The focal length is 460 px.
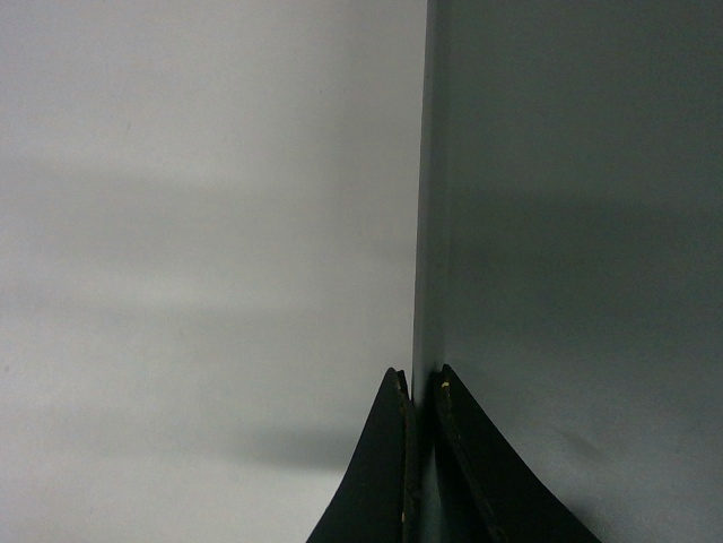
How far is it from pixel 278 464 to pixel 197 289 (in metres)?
0.074

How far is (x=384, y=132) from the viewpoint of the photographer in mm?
190

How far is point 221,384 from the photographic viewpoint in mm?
174

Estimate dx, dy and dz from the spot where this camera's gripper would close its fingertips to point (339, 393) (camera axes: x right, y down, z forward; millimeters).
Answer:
(-21, 21, 74)

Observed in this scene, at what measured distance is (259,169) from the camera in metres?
0.188

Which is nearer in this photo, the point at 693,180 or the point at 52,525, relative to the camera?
the point at 693,180

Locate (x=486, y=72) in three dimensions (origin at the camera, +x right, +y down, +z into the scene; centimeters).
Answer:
(2.9, -5.2, 11.5)

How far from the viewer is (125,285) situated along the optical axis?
6.98 inches

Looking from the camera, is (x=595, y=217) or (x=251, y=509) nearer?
(x=595, y=217)

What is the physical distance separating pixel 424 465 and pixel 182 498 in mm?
120

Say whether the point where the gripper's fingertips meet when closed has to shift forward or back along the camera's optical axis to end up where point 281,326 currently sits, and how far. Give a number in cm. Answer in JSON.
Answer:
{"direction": "forward", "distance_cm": 7.8}

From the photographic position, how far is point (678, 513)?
0.335ft

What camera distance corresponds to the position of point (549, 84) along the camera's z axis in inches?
4.48

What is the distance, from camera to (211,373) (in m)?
0.174

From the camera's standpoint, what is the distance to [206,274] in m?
0.180

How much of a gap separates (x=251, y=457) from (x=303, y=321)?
5.4cm

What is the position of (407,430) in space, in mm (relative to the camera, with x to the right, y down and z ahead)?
(6, 26, 79)

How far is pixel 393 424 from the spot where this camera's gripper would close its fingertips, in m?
0.023

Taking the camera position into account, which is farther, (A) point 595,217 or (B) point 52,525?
(B) point 52,525

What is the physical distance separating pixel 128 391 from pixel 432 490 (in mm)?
132

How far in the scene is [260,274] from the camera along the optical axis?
0.594 feet

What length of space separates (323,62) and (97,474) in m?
0.186

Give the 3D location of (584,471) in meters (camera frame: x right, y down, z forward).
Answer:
(0.048, 0.044, 0.103)

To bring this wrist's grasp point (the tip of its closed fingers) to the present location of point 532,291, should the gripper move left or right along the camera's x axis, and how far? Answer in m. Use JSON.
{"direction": "right", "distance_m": 0.029}
